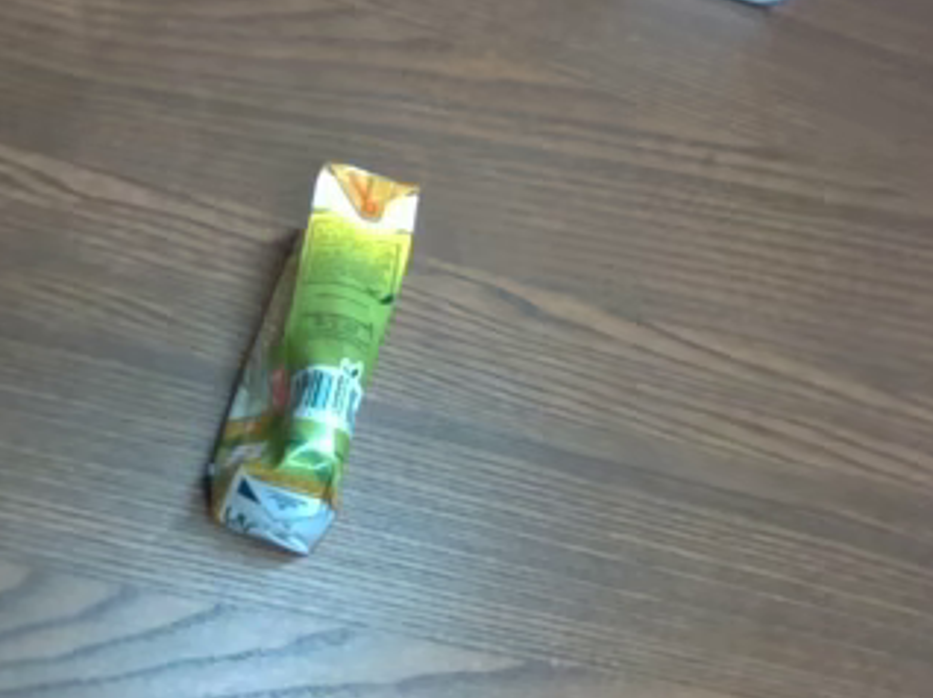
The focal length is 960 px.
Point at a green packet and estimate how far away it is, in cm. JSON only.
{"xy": [280, 458], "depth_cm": 30.8}
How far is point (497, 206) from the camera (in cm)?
42.4
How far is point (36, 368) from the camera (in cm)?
34.6
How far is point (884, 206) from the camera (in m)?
0.493
